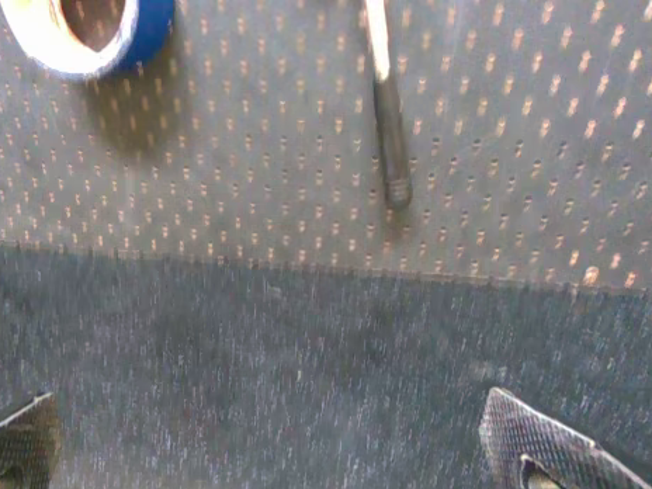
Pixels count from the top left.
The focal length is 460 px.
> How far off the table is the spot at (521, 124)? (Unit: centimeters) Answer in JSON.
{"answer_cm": 12.0}
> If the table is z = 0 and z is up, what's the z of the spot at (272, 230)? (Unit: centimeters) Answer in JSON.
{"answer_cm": 3.3}
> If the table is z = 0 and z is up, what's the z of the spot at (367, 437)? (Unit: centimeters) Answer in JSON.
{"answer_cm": 0.0}
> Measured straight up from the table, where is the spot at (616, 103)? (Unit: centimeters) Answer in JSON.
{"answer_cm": 13.3}
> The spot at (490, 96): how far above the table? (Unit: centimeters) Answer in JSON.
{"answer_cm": 13.6}
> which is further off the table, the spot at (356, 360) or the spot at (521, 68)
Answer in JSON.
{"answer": "spot at (521, 68)"}
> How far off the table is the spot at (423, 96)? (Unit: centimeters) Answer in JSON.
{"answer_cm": 13.6}
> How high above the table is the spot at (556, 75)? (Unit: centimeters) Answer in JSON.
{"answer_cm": 14.8}
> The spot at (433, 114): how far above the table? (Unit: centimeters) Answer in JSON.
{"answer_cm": 12.5}
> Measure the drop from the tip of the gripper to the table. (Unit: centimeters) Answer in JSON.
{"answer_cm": 14.1}
